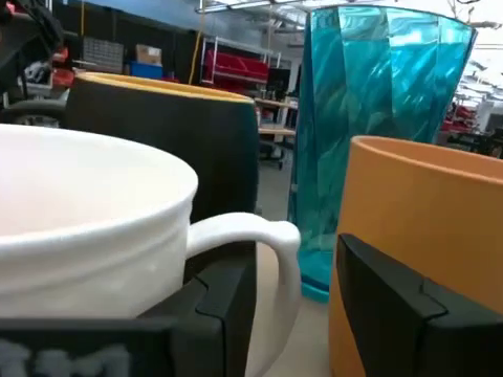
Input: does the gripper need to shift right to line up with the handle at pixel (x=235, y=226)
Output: No
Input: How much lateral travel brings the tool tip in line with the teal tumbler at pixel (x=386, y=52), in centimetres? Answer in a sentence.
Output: The lateral move that lines the hand up with the teal tumbler at pixel (x=386, y=52) is 4.7 cm to the right.
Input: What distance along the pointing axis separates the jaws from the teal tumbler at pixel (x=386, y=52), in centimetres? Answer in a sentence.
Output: In the gripper's forward direction, the gap from the tips to the teal tumbler at pixel (x=386, y=52) measures 7.7 cm.
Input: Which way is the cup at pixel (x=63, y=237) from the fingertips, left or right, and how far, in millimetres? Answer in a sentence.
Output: The side-to-side move that centers the gripper on the cup at pixel (x=63, y=237) is 42 mm to the left.
